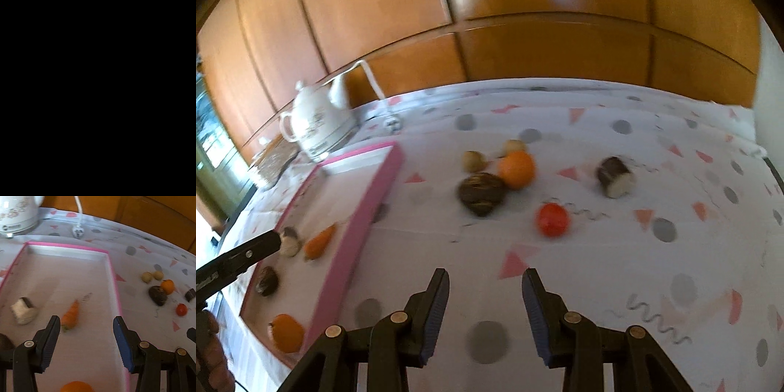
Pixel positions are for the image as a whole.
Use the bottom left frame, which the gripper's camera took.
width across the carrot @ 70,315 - 2.0 centimeters
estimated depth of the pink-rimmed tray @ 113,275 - 23.4 centimeters
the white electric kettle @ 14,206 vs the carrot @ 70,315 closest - the carrot
